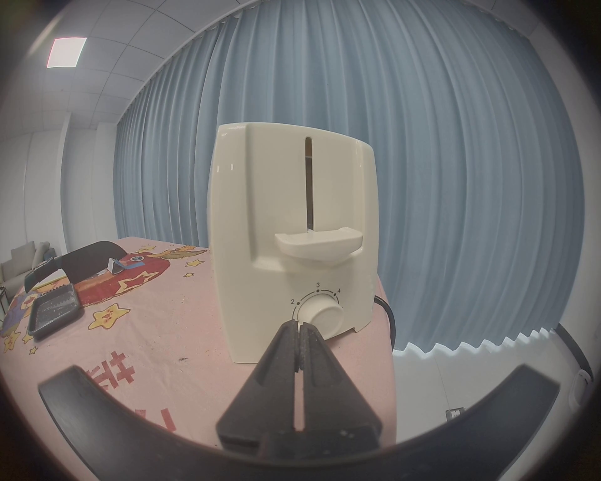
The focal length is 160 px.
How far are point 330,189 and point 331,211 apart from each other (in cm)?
1.4

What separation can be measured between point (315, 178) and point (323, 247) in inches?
1.74

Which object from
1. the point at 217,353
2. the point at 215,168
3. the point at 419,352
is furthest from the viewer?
the point at 419,352

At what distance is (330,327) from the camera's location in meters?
0.10

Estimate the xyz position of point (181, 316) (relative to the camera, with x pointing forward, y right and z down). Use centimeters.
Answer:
(14.4, -13.1, 8.3)

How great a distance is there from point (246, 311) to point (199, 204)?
1180mm

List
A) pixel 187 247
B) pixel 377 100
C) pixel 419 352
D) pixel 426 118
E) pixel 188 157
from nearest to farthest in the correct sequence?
pixel 187 247 < pixel 426 118 < pixel 377 100 < pixel 419 352 < pixel 188 157

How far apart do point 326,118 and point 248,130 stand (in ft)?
2.80

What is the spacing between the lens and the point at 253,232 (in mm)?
86

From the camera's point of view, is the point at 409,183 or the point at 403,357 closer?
the point at 409,183

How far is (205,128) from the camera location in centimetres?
90.3

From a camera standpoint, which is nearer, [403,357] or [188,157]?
[403,357]

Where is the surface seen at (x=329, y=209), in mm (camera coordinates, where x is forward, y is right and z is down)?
(101, 18, -19)

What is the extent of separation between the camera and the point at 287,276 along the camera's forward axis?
9.5cm

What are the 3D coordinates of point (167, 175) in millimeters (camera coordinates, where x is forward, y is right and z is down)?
(1140, -1182, -582)

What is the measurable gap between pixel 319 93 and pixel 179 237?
4.979 ft

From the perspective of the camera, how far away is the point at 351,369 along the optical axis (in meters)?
0.10

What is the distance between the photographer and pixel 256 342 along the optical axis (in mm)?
97

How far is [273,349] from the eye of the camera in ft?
0.21

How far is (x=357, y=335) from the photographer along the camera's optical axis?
12.8cm

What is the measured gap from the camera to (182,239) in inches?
46.68

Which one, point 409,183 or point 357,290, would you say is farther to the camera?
point 409,183

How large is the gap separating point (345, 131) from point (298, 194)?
30.07 inches
